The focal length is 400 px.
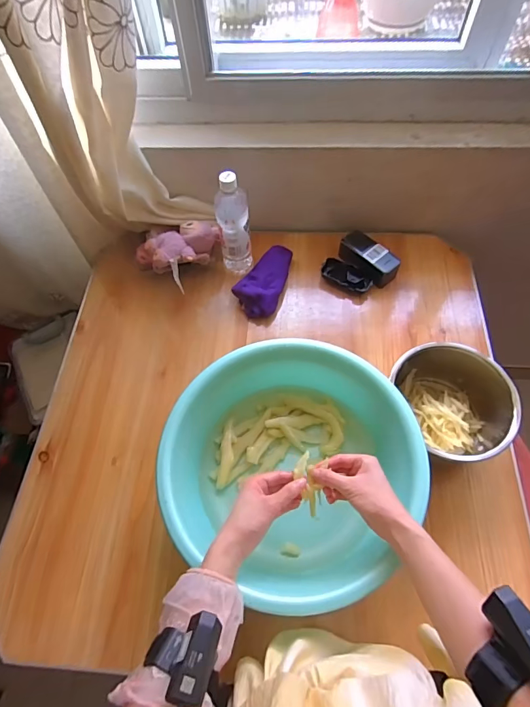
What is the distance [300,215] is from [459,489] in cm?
62.7

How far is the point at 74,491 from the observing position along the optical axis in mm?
682

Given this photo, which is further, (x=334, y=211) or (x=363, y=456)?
(x=334, y=211)

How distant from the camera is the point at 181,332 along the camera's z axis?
32.76 inches

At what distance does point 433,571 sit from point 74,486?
0.57m

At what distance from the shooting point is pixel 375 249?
2.781 ft

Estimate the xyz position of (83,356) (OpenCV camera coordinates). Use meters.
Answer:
(-0.369, 0.006, 0.811)

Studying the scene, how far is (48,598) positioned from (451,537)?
0.63 m

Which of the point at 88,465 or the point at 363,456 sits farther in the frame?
the point at 88,465

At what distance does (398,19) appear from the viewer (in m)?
0.93

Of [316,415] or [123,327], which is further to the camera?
[123,327]

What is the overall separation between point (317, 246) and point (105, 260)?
1.594ft

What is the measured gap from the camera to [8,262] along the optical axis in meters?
1.05

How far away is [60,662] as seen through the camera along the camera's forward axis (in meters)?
0.57

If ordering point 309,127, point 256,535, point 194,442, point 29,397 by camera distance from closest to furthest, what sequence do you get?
point 256,535 → point 194,442 → point 309,127 → point 29,397

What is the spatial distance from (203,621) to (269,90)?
0.86 metres

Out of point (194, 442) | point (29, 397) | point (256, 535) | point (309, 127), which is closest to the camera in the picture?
point (256, 535)

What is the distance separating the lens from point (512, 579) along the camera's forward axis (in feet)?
1.96

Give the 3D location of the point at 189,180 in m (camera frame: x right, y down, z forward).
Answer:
(-0.160, -0.365, 0.842)

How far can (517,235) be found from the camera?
79.34 inches

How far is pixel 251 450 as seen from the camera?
2.232ft

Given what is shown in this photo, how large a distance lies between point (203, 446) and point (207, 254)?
406 millimetres

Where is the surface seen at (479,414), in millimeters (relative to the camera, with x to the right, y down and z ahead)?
(382, 109, 709)
